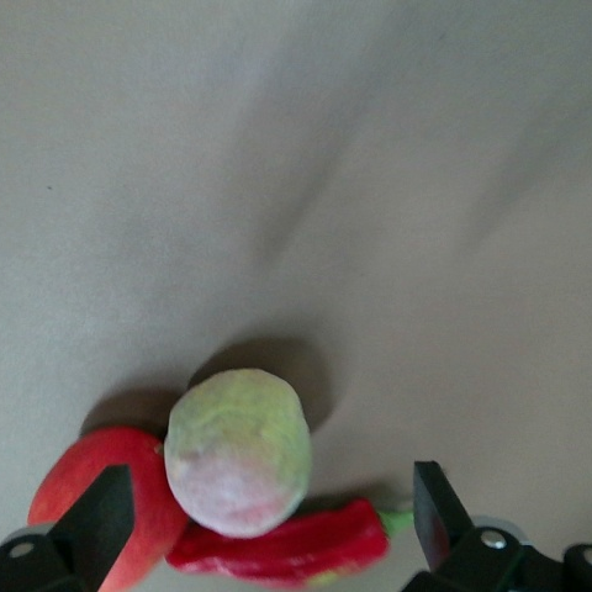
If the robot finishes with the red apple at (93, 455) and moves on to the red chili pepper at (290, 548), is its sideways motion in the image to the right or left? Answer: Right.
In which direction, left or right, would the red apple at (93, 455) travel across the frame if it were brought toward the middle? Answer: Right.
